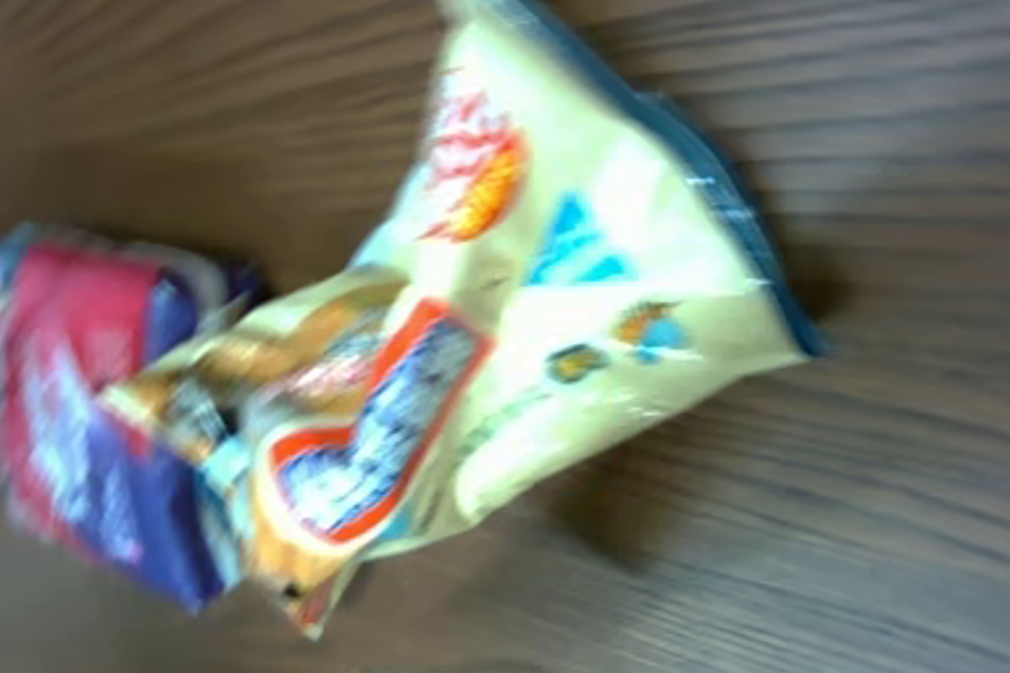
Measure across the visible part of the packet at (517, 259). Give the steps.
Actual size ≈ 18.2 cm
Edge pixels: (217, 494), (688, 127)
Size in the image = sqrt((688 - 217)^2 + (494 - 127)^2) = 597 px
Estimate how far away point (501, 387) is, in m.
0.254
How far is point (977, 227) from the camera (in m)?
0.200
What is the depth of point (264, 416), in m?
0.264
